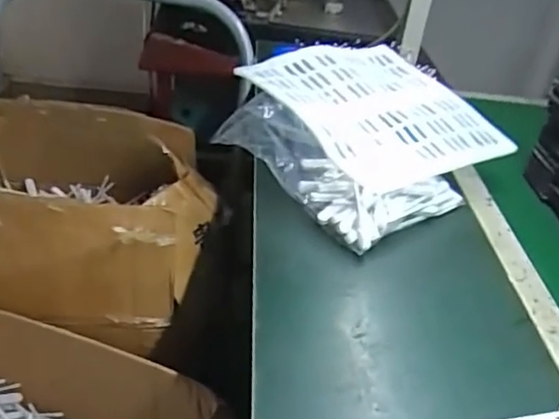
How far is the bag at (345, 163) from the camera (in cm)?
80.2
